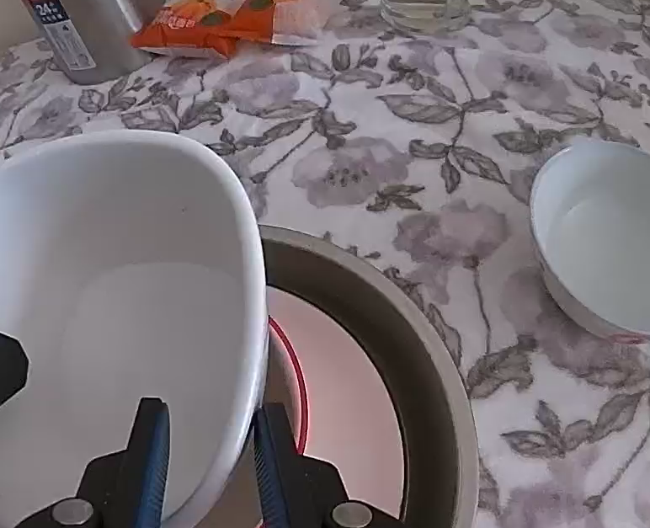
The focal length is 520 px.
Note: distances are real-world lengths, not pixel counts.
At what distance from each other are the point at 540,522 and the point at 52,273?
0.771ft

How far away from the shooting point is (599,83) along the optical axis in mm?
353

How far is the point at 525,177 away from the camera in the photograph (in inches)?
12.36

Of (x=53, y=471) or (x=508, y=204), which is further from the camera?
(x=508, y=204)

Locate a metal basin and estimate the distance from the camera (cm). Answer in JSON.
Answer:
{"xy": [413, 324], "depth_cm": 20.5}

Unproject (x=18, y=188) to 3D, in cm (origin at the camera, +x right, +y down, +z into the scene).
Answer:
(-9.4, -2.5, 13.9)

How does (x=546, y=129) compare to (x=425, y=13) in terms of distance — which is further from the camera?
(x=425, y=13)

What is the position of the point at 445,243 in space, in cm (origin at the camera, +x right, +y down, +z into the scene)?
(7.1, -1.2, 29.6)

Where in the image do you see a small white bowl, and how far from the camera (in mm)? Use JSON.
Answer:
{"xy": [626, 249], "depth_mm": 271}

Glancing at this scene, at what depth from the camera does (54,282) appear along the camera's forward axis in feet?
0.526

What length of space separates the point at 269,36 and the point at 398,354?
1.021 feet

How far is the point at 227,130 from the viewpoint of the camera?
0.373 m

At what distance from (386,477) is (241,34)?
36.7 cm

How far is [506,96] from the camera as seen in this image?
35.6cm

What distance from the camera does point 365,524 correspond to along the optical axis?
7.6 cm

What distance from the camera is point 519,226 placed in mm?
295

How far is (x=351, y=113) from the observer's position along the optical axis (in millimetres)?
365

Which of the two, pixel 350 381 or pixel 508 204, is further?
pixel 508 204

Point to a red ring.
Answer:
(301, 389)

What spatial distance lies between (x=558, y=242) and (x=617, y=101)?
165 millimetres
